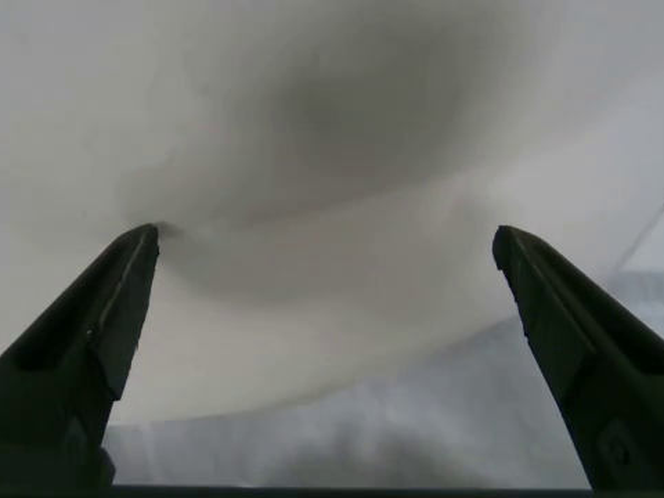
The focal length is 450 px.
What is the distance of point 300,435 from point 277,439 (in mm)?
43

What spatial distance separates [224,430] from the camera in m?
0.768

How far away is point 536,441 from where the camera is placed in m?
0.598

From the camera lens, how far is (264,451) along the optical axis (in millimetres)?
731

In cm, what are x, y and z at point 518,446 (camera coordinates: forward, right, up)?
(60.4, 23.8, -25.5)

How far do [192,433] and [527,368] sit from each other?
56.1cm

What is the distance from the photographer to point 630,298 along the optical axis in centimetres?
60.4

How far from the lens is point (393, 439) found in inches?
26.14

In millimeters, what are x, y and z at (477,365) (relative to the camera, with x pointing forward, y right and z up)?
(648, 200, -163)

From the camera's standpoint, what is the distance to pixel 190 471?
771 millimetres

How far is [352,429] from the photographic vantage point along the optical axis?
690 mm

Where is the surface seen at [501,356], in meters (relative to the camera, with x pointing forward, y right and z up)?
(0.641, 0.230, -0.147)

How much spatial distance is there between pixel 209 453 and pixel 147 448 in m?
0.141

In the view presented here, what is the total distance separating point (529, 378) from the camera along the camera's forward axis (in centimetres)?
62.1

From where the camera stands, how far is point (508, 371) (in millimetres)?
633
